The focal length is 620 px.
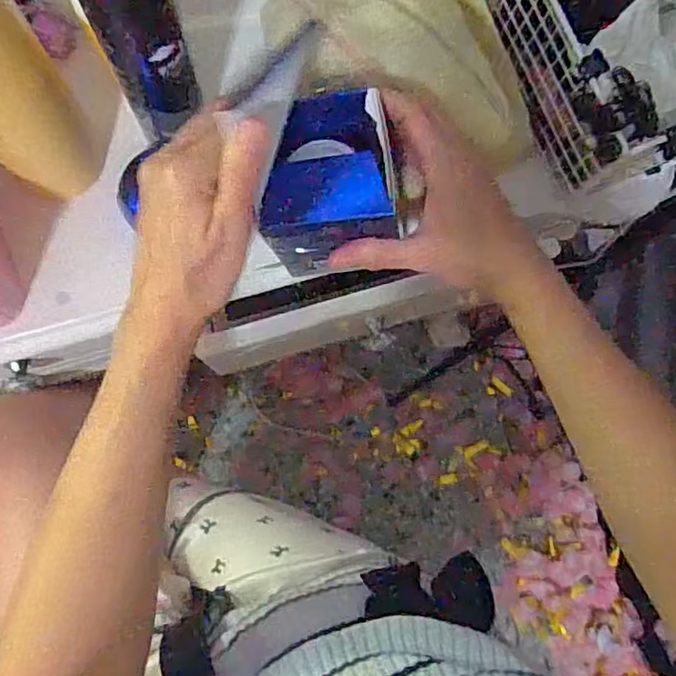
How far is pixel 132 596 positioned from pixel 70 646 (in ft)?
0.12

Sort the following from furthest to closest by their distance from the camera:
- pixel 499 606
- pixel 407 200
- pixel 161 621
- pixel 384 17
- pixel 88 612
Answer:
pixel 499 606, pixel 161 621, pixel 384 17, pixel 407 200, pixel 88 612

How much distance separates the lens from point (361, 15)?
16.62 inches

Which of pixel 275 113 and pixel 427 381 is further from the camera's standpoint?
pixel 427 381

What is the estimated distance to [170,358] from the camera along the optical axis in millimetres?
336

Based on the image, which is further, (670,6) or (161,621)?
(161,621)

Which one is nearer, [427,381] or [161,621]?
[161,621]

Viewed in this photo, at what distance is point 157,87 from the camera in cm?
37.3

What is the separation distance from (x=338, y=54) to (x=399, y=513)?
2.975ft

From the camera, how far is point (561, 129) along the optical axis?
434 millimetres

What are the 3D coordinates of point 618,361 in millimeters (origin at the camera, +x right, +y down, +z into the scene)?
(174, 16, 386)

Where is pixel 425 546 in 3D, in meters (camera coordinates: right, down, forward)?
(0.163, 0.393, 1.145)

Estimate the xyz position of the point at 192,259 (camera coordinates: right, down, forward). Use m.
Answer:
(-0.075, -0.040, 0.319)

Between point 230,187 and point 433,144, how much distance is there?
130 millimetres

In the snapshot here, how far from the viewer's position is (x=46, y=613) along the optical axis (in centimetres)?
29.2

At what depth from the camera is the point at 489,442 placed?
117.1cm

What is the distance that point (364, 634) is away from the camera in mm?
347

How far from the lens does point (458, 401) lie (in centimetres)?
117.4

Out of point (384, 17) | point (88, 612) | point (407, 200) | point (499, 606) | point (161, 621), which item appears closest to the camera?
point (88, 612)

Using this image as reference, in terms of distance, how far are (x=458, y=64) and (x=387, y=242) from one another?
0.14m

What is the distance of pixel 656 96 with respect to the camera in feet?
1.27

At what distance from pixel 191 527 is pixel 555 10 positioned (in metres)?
0.49

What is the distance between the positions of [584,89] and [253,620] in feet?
1.32
